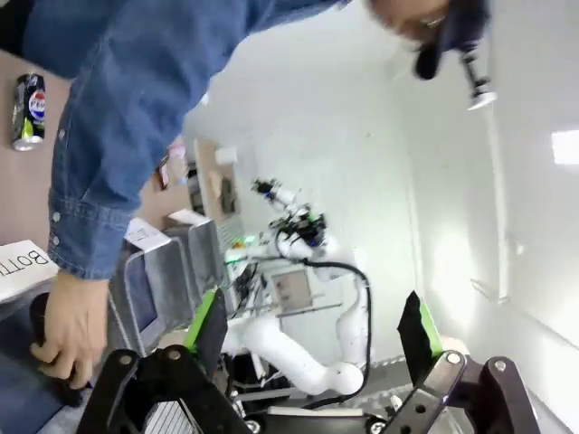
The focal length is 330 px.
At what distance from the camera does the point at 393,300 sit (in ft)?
12.912

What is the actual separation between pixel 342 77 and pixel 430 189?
1742 mm

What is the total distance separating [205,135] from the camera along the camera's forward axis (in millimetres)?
3977

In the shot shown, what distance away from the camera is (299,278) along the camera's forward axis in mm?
3057

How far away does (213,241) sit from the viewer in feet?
3.672

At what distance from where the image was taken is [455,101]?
2.390 meters

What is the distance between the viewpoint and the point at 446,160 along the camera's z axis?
2.775m

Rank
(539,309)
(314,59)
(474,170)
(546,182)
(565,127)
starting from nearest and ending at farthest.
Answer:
(565,127) → (546,182) → (539,309) → (474,170) → (314,59)

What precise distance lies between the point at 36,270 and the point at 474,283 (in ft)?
9.930

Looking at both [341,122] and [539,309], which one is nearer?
[539,309]

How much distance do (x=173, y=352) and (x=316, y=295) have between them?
367.4 cm

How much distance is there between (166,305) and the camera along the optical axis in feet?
2.543

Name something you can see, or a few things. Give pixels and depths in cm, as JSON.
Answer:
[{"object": "black can", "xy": [27, 110], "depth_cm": 34.5}]

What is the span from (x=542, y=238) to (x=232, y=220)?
90.51 inches

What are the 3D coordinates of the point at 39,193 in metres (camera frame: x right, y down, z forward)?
(-0.402, -0.045, 0.418)

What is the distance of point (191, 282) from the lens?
850 millimetres

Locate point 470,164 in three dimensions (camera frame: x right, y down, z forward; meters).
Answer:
(1.490, -0.474, 2.387)

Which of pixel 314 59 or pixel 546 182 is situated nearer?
pixel 546 182
